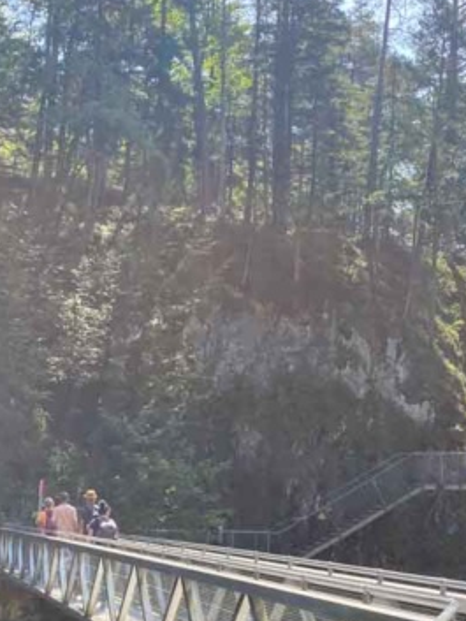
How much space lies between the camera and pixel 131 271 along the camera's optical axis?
84.4 ft

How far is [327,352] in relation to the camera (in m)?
25.5

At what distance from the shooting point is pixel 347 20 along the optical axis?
31.3m

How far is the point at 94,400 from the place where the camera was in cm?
2149

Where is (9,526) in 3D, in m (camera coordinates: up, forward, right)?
(-3.60, 14.03, -3.74)

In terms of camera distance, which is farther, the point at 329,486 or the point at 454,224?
the point at 454,224

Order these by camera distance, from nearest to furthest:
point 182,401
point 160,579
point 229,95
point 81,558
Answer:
1. point 160,579
2. point 81,558
3. point 182,401
4. point 229,95

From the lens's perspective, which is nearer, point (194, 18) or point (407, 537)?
point (407, 537)

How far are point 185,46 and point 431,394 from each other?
15.3 m

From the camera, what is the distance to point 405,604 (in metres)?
5.15

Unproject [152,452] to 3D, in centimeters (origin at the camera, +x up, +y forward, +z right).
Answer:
(-325, 1968, -184)

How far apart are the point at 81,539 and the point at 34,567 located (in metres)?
1.49

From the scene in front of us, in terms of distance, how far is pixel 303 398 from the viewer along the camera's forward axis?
24184 mm

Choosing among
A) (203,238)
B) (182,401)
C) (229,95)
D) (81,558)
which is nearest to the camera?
(81,558)

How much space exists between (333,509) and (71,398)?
736 cm

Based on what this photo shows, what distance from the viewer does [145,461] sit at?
62.9 feet

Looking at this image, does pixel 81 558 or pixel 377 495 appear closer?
pixel 81 558

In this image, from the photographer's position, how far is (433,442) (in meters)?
25.8

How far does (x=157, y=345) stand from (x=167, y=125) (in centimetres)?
1208

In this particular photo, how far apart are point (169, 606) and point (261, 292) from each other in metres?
19.0

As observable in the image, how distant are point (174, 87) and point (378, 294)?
418 inches

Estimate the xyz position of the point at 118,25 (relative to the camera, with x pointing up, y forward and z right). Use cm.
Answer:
(926, 3062, -387)

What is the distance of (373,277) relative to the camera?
94.2 ft
